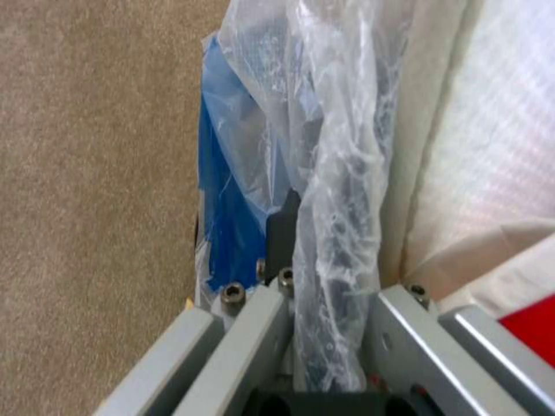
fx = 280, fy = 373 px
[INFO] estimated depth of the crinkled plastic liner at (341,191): 9 cm
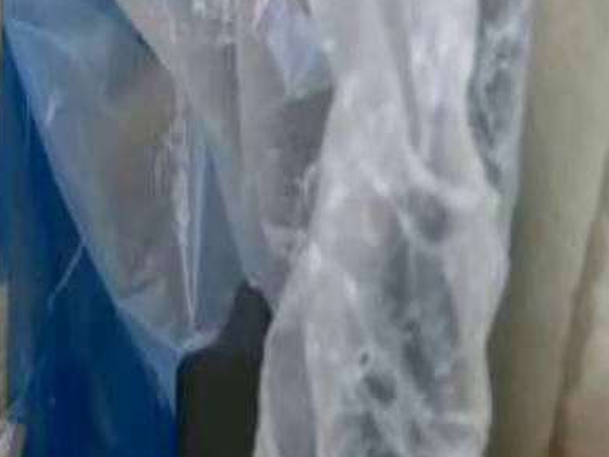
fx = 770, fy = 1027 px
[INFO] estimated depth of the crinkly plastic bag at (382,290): 9 cm
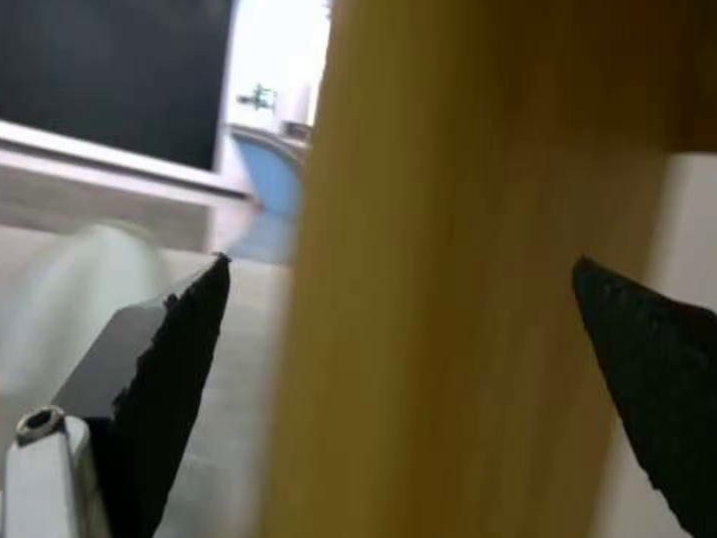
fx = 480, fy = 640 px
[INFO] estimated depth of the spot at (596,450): 45 cm
